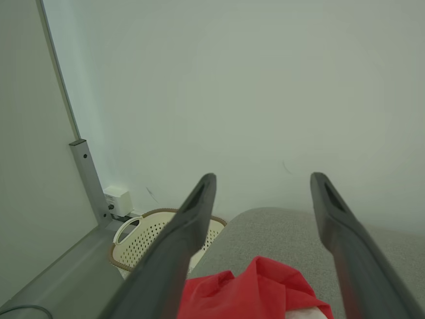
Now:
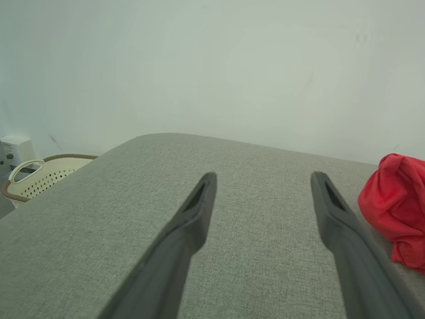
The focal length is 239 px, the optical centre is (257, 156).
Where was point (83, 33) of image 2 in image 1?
[181, 93]
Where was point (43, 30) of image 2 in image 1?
[143, 90]
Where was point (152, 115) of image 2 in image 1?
[249, 175]
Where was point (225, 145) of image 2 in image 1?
hidden
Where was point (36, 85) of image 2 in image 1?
[136, 142]
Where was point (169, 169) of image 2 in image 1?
hidden
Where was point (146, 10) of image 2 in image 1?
[249, 66]
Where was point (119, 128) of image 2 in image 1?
hidden
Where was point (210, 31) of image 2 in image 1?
[323, 86]
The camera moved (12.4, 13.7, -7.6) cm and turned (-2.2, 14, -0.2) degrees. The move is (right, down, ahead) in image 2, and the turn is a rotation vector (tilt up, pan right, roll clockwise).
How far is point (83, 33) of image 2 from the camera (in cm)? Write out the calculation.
Same point in image 1: (181, 93)
Lens distortion: too large to triangulate
Depth by eye: about 58.6 cm
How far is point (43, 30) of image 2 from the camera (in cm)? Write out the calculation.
Same point in image 1: (143, 90)
Lens distortion: too large to triangulate
Depth by eye: about 59.3 cm
